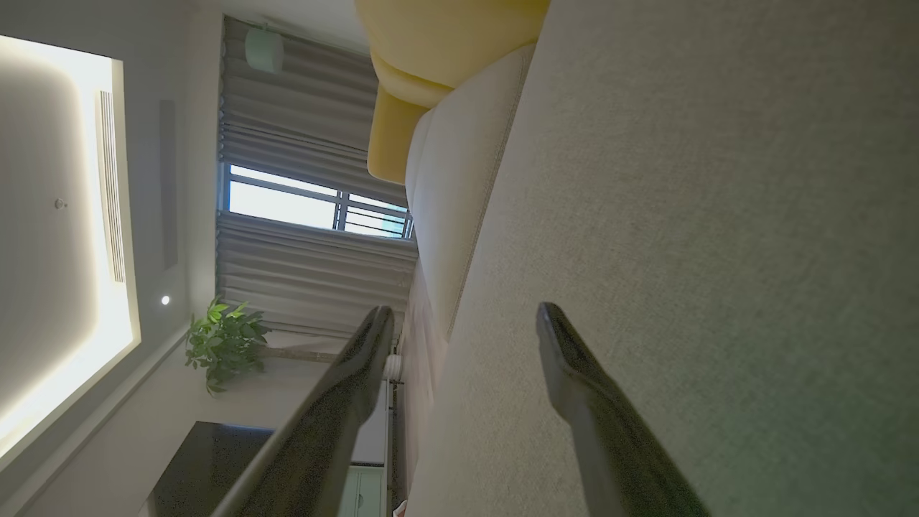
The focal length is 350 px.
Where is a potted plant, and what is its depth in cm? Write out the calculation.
Position in the image: (225, 338)
Edges: (186, 361), (261, 323)
Size in the image = √((261 - 186)² + (361 - 323)²) = 84 px
Physical size ≈ 70.5 cm
Distance from the camera = focal length × physical size / size in the image = 350 × 70.5 / 84 = 293.8 cm
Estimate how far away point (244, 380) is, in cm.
328.8
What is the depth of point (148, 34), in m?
2.44
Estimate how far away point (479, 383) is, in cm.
30.2
